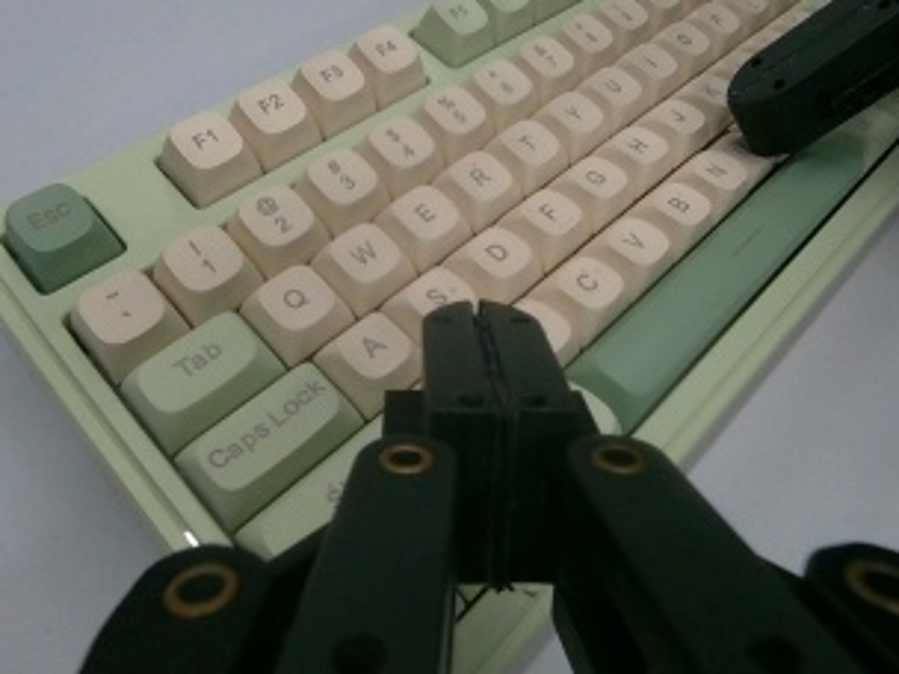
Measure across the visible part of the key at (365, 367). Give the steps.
Actual span ≈ 1.7 cm
Edges: (343, 388), (404, 332)
Span in the image = √((404 − 343)² + (388 − 332)²) = 83 px
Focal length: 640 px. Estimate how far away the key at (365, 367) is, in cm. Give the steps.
Depth = focal length × actual span ÷ span in the image = 640 × 1.7 ÷ 83 = 13.1 cm
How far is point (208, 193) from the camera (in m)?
0.150
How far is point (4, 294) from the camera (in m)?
0.134
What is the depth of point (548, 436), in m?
0.078
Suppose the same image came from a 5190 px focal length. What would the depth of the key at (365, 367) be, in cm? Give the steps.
Depth = focal length × actual span ÷ span in the image = 5190 × 1.7 ÷ 83 = 106.3 cm
